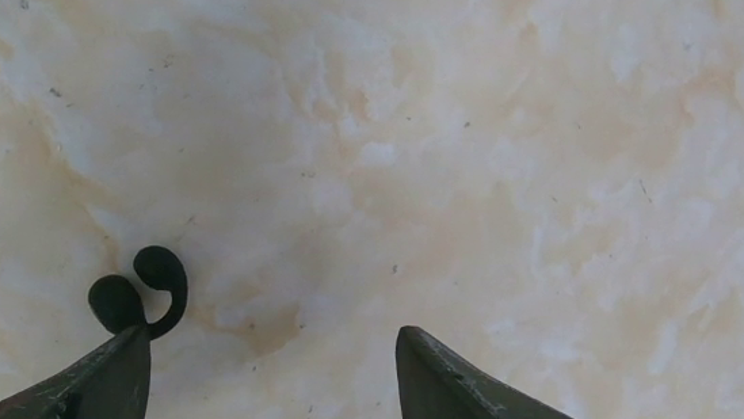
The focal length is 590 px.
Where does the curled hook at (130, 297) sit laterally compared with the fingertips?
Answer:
4.0 centimeters to the left
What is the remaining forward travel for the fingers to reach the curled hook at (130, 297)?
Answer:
approx. 1.7 centimeters
